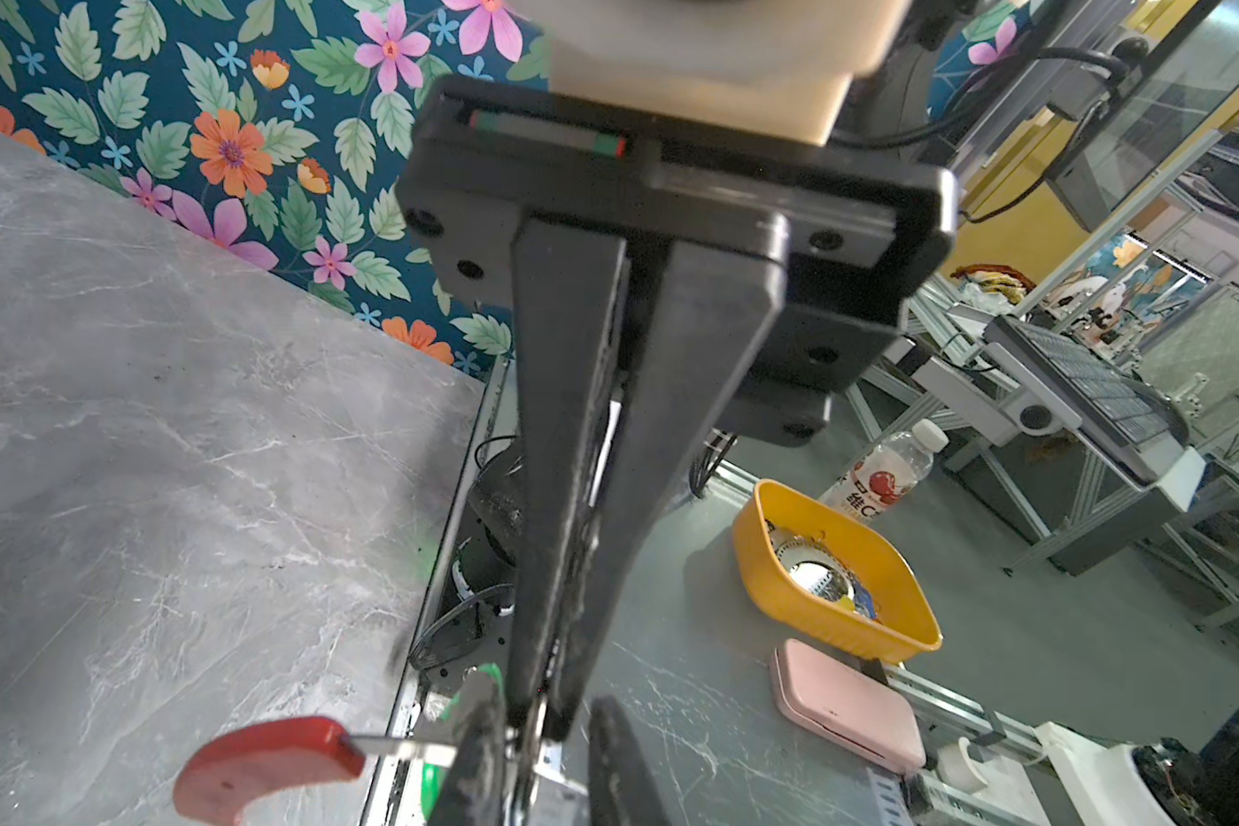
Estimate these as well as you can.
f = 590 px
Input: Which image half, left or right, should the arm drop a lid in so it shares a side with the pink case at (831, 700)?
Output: right
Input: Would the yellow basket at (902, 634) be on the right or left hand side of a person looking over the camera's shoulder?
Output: right
